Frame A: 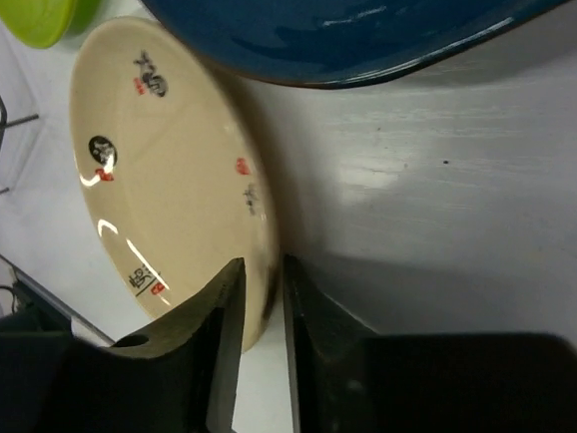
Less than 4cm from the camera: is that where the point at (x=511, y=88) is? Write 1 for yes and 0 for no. 0
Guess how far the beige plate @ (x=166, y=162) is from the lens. 18.4cm.
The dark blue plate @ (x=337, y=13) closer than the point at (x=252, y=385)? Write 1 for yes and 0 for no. 1
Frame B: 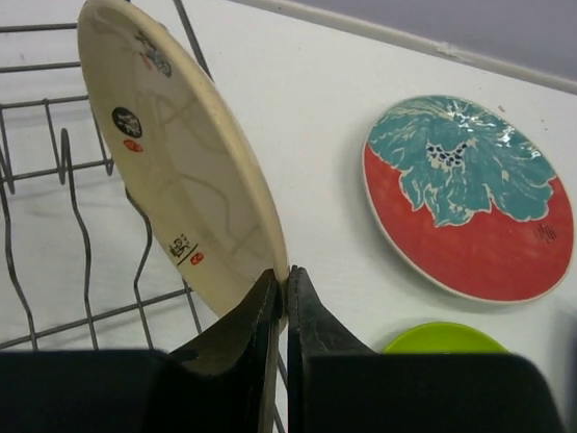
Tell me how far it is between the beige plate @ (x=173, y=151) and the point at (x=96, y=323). 14.6cm.
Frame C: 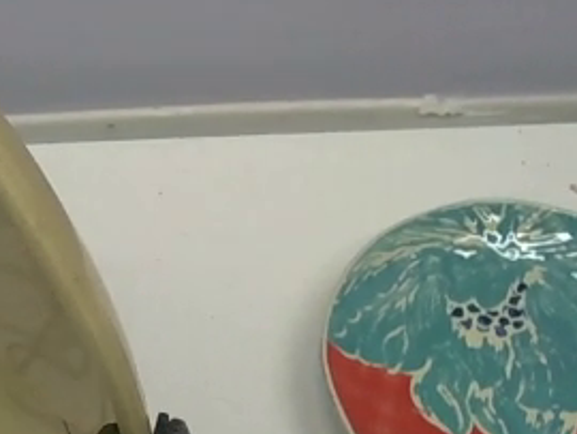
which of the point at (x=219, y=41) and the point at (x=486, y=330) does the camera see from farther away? The point at (x=219, y=41).
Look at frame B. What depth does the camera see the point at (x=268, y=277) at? 13.5cm.
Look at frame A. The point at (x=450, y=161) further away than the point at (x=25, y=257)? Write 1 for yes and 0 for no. 0
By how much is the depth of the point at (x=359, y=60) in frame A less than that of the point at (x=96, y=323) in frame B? 18.0cm.
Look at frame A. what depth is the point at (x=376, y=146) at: 11.4cm.
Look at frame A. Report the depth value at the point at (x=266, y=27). 10.9cm.
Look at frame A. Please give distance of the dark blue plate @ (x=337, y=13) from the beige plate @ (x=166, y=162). 11.4cm.
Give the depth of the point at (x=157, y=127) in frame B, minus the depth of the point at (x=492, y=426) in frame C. -19.7cm.
